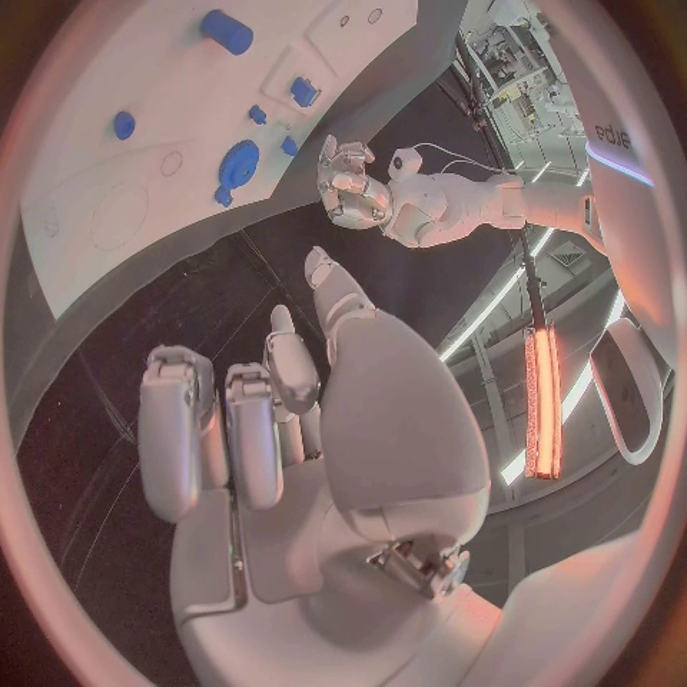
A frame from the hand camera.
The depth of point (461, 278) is 42.4 inches.
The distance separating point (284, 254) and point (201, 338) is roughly 21.3 inches.
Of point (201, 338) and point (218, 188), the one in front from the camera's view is point (218, 188).
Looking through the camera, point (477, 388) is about 91.3 inches away.
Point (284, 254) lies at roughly 37.5 inches from the camera.
